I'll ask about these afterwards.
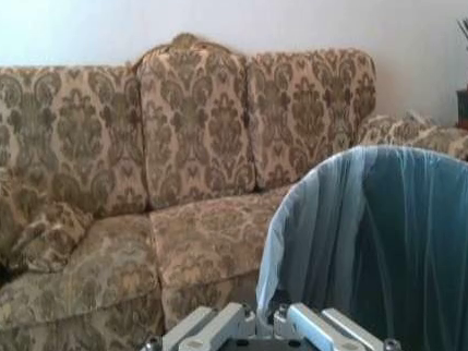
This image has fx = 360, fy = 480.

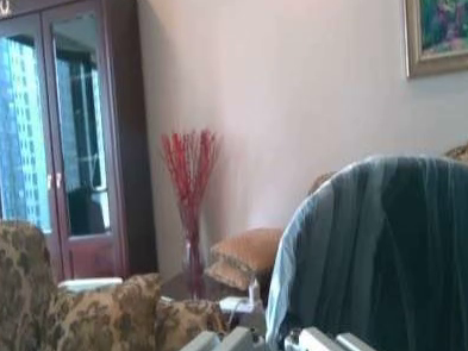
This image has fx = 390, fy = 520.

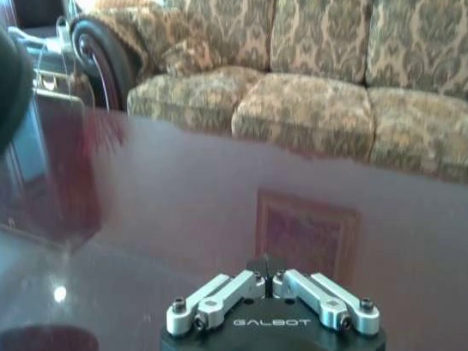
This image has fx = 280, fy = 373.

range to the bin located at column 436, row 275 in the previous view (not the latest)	0.24 meters
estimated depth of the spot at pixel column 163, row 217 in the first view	1.57 meters
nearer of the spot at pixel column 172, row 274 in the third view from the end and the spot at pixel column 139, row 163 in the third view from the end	the spot at pixel column 172, row 274 in the third view from the end
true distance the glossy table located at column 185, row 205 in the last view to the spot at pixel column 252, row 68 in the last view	1.24 meters
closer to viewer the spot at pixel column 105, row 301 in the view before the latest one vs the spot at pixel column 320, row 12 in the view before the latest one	the spot at pixel column 105, row 301 in the view before the latest one
